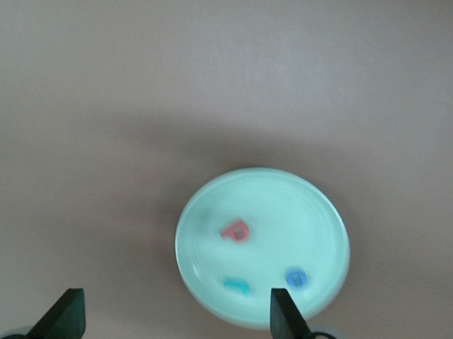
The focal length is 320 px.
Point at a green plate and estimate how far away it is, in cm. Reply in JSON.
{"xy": [294, 213], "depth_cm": 37.1}
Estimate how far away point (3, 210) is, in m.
0.433
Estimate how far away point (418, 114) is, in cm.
33.2
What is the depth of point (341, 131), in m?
0.347
